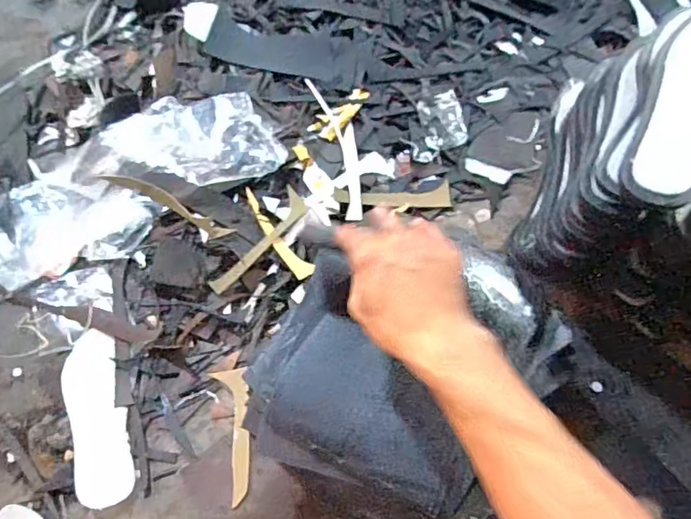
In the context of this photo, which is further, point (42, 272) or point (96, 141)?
point (96, 141)

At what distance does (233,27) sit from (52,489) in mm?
710

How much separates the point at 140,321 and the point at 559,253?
523 millimetres

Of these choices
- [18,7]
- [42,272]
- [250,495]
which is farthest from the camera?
[18,7]

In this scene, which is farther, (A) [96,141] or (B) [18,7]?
(B) [18,7]

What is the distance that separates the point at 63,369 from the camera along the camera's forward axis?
59.7cm

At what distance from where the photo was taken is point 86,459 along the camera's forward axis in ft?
1.79

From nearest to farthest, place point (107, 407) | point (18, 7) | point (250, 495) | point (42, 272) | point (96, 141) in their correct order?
point (250, 495), point (107, 407), point (42, 272), point (96, 141), point (18, 7)

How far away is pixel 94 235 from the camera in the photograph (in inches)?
26.56

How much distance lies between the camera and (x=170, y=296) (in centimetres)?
66.3

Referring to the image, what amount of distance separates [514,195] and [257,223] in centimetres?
35.6

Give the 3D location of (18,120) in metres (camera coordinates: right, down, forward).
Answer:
(-0.481, -0.205, 0.710)

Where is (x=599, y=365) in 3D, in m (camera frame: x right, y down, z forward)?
(0.290, 0.124, 0.606)

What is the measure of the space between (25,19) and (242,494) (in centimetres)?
82.1

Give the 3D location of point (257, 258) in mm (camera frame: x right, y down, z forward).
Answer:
(-121, -1, 682)

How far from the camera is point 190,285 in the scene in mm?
666

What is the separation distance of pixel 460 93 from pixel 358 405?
0.54 metres

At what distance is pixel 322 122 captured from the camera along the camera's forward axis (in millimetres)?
766

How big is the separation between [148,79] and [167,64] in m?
0.04

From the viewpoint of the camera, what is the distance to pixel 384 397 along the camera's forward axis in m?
0.45

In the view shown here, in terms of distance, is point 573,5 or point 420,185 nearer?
point 420,185

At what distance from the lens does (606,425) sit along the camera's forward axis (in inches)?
23.38

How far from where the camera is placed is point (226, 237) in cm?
69.0
